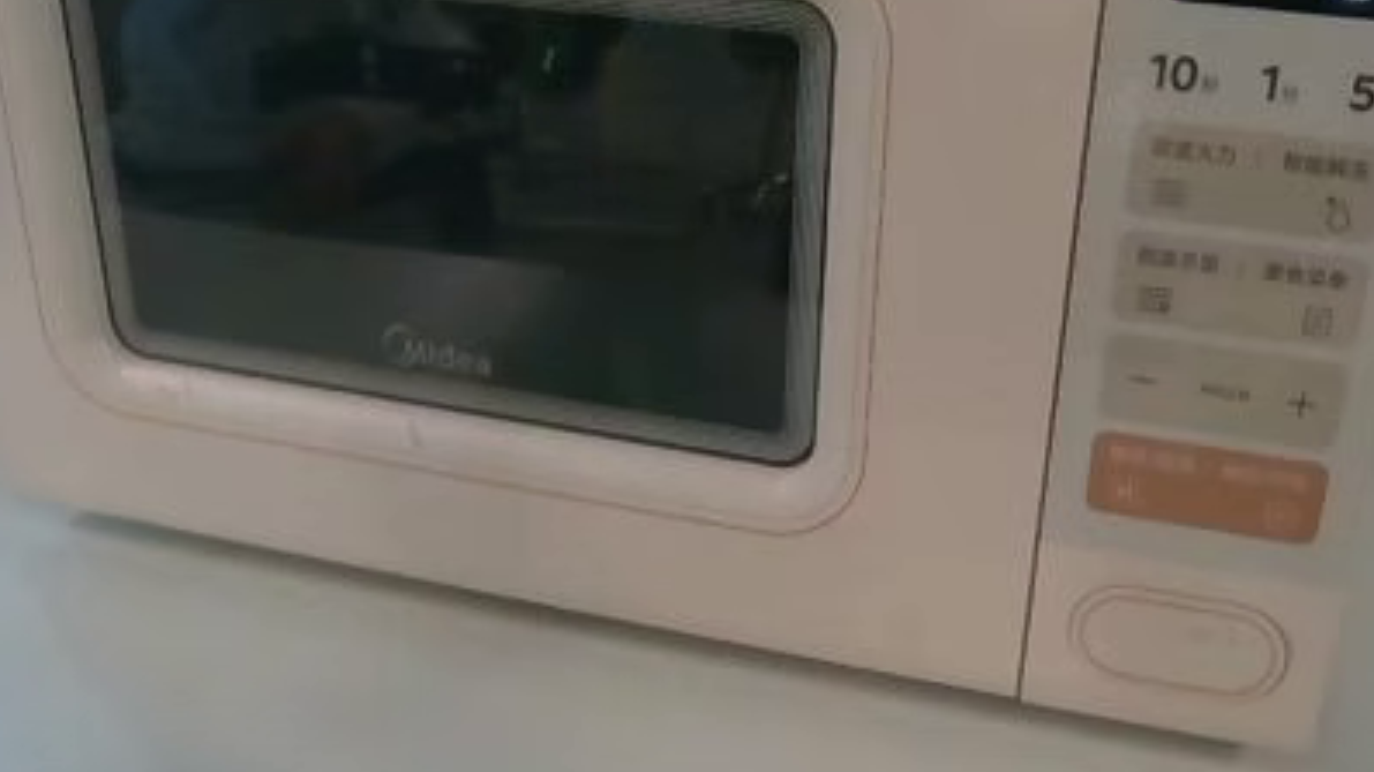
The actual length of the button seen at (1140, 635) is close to 55 millimeters.
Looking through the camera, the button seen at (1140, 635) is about 366 millimeters away.
